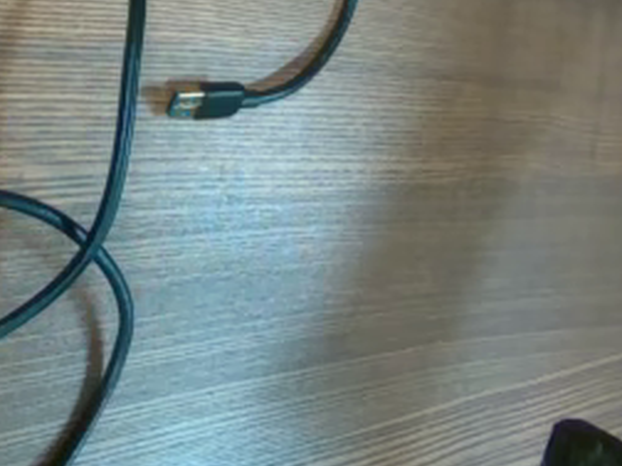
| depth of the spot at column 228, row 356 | 0.341m |
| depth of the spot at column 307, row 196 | 0.359m |
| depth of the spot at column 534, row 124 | 0.472m |
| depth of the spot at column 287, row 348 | 0.363m |
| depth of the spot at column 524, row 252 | 0.481m |
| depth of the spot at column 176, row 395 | 0.324m |
